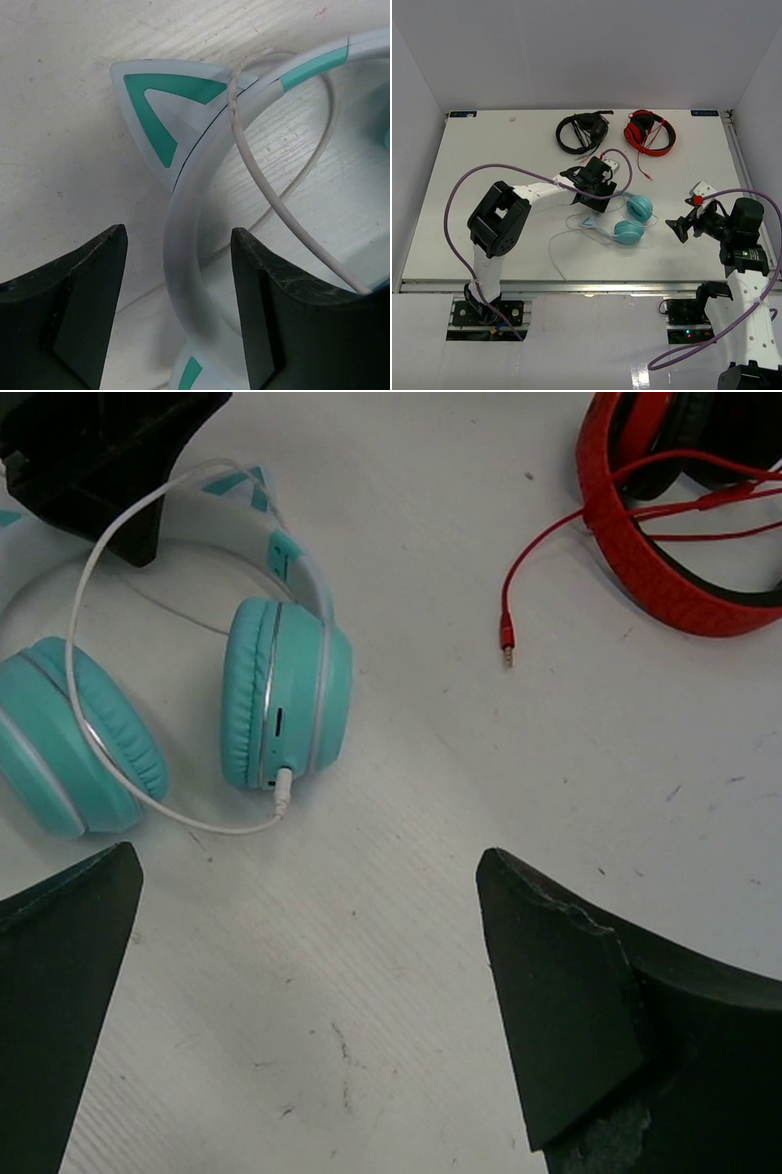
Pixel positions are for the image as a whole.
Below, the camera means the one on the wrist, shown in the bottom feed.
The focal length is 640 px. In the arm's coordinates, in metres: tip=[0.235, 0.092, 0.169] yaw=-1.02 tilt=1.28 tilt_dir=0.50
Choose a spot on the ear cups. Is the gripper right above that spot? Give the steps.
Ear cups: at (284, 693)
Spot straight below the gripper: (262, 956)
Offset right in the picture ~ -0.001 m
Offset up in the picture ~ 0.092 m
Picture right, in the arm's axes = (cos(yaw), sin(yaw)) = (cos(-1.02), sin(-1.02)) = (0.523, -0.852)
Picture up, in the arm's axes = (-sin(yaw), cos(yaw)) = (0.852, 0.523)
Move = offset right * picture right + offset up * picture up = -0.001 * (0.523, -0.852) + 0.092 * (0.852, 0.523) = (0.078, 0.049) m
New position = tip + move = (0.235, 0.092) + (0.078, 0.049) = (0.313, 0.141) m
Length of the move = sqrt(0.078**2 + 0.049**2) = 0.092 m
Lined up (within 0.02 m)? 0.092 >= 0.02, so no
